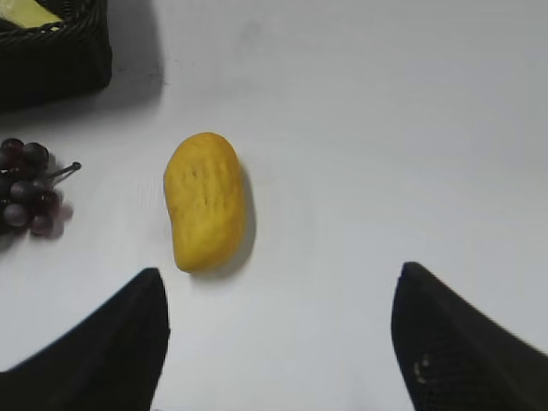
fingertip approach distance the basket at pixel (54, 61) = 301 mm
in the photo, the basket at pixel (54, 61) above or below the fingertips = Above
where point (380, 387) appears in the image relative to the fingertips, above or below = Below
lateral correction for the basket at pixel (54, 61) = Left
